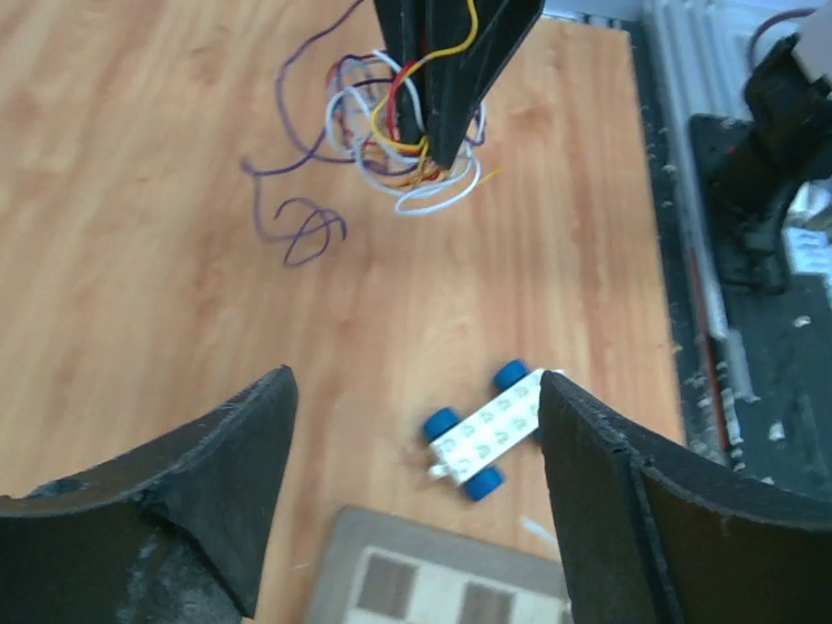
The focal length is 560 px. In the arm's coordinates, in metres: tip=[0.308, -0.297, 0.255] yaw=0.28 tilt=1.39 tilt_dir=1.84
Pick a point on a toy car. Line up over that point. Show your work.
Toy car: at (469, 442)
Spot straight below the gripper: (389, 519)
Error right in the picture: about 0.050 m
Error up in the picture: about 0.049 m
Picture right, in the arm's axes = (cos(yaw), sin(yaw)) = (cos(0.28), sin(0.28)) = (0.961, 0.276)
Picture up, in the arm's axes = (-sin(yaw), cos(yaw)) = (-0.276, 0.961)
Move = error right * picture right + error up * picture up = 0.050 * (0.961, 0.276) + 0.049 * (-0.276, 0.961) = (0.035, 0.061) m
Goal = tip + move = (0.308, -0.297) + (0.035, 0.061) = (0.343, -0.236) m
Distance to move = sqrt(0.035^2 + 0.061^2) = 0.070 m
Lined up before moving (within 0.02 m)? 0.070 >= 0.02, so no
